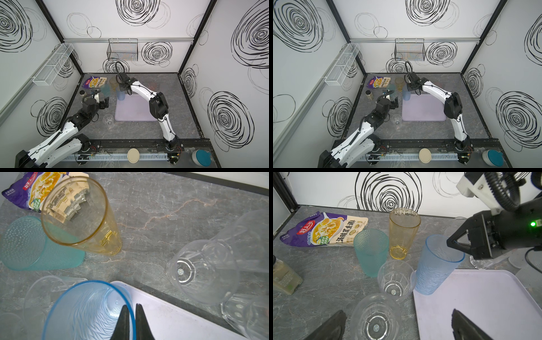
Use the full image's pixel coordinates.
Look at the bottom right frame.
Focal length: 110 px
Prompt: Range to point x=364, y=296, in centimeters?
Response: 28 centimeters, roughly.

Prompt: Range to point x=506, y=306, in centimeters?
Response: 36 centimeters, roughly.

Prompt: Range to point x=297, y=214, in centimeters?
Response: 39 centimeters, roughly.

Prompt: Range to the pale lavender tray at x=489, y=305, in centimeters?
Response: 35 centimeters, roughly.

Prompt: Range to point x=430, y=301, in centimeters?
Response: 31 centimeters, roughly.

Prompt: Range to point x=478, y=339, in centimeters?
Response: 7 centimeters, roughly.

